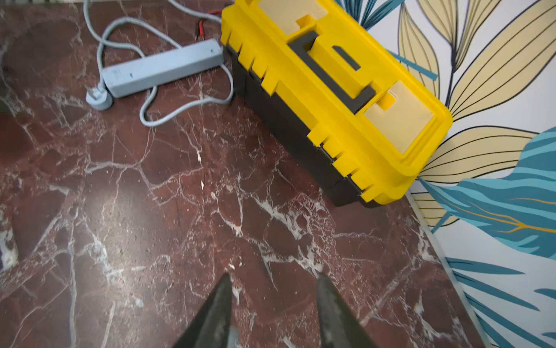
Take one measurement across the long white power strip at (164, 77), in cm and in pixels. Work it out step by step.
Physical size ≈ 27.9 cm
Edges: (96, 56), (231, 98)
Size in the image = √((231 − 96)² + (98 − 56)²) = 141 px
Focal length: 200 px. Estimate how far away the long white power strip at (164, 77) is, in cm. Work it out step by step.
Depth = focal length × physical size / size in the image = 200 × 27.9 / 141 = 39.6 cm
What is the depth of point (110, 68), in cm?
36.1
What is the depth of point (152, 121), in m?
0.381
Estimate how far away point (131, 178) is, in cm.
34.2
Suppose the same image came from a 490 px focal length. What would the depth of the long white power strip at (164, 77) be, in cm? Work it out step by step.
Depth = focal length × physical size / size in the image = 490 × 27.9 / 141 = 97.0 cm
